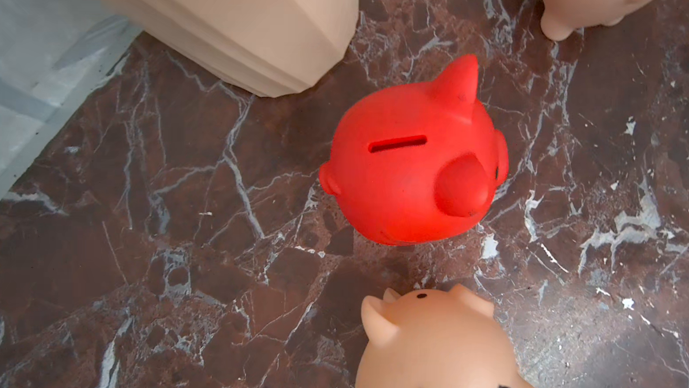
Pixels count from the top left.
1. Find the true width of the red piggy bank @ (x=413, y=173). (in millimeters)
~105 millimetres
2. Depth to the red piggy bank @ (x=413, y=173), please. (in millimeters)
~164 millimetres
